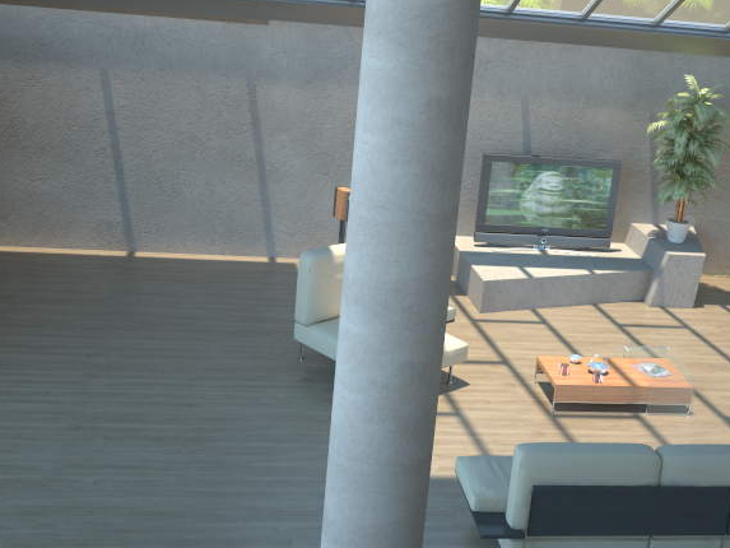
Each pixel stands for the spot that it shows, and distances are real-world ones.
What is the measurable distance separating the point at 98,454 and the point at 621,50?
7.35 meters

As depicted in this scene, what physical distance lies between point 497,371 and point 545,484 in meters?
3.47

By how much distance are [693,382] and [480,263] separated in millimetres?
3136

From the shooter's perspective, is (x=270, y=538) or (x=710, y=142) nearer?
(x=270, y=538)

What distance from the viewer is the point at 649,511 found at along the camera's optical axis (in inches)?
264

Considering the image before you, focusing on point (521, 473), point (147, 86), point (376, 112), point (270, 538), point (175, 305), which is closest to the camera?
point (376, 112)

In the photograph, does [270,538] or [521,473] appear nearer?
[521,473]

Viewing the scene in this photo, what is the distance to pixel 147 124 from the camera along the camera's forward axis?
474 inches

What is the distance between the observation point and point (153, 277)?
462 inches

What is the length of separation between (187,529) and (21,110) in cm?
614

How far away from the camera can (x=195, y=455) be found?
8.20 metres

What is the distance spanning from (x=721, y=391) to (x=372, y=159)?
7167 mm

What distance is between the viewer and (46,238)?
484 inches

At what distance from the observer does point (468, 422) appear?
29.6 feet

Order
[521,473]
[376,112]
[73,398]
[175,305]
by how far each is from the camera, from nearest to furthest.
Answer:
1. [376,112]
2. [521,473]
3. [73,398]
4. [175,305]

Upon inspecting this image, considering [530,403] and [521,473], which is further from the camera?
[530,403]

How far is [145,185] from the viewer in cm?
1224

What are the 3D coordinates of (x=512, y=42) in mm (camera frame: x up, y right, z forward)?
(2531, 1617, 12174)

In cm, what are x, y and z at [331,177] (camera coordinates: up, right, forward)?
(106, -36, 1244)

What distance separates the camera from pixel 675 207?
13.0 m

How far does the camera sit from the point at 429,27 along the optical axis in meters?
3.55

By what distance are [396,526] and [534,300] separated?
25.4ft

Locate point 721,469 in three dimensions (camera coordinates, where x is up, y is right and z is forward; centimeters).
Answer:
(-116, 213, 672)
